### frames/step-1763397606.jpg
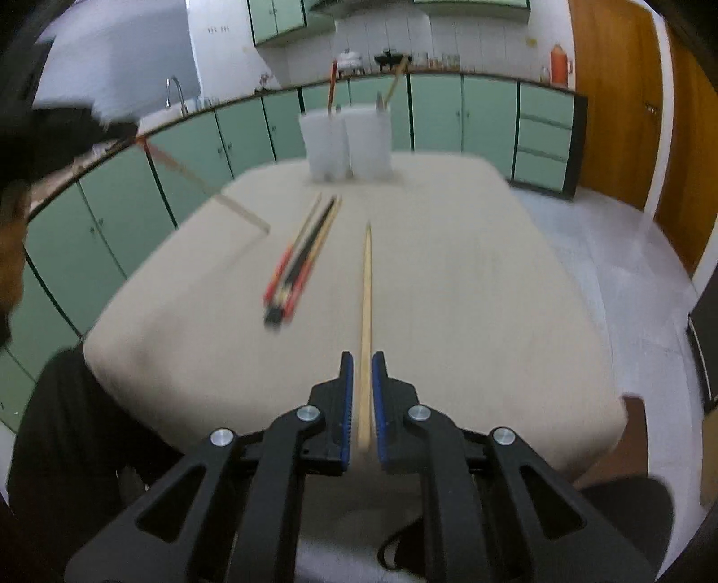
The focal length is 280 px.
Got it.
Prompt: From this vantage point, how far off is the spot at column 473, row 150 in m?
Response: Around 1.567m.

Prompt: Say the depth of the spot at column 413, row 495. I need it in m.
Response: Around 0.117m.

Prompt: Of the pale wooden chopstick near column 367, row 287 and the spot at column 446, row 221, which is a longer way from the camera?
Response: The spot at column 446, row 221.

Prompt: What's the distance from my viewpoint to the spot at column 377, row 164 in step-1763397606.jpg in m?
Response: Around 0.423m.

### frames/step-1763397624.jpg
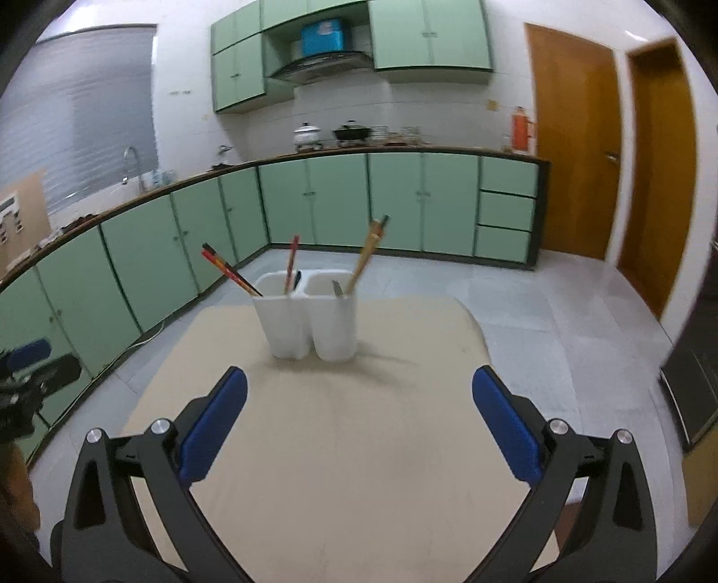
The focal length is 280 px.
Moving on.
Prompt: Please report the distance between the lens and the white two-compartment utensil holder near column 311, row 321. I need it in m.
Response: Around 0.386m.

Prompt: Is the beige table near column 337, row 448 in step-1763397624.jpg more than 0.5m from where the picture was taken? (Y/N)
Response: N.

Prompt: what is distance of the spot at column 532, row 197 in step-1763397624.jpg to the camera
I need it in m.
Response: Around 1.414m.

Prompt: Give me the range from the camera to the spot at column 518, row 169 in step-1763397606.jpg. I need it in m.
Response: Around 1.487m.

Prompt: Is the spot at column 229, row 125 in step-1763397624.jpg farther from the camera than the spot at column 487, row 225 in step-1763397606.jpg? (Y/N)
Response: Y.

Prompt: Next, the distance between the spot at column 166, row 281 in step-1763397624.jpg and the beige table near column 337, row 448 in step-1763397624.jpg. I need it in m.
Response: Around 1.550m.

